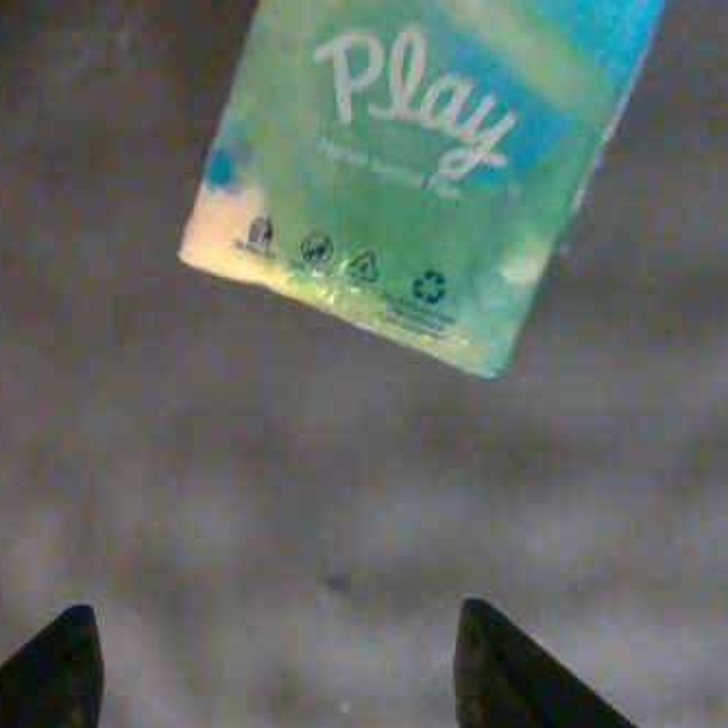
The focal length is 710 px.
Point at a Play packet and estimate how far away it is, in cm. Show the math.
Position in the image: (423, 160)
Opposite edges: (240, 61), (582, 192)
Span in pixels = √((582 − 240)² + (192 − 61)²) = 366 px
Real span ≈ 5.1 cm
Distance = focal length × real span ÷ span in pixels = 710 × 5.1 ÷ 366 = 9.9 cm
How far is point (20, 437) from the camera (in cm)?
14.7
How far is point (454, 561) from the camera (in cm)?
13.9
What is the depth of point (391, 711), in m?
0.149
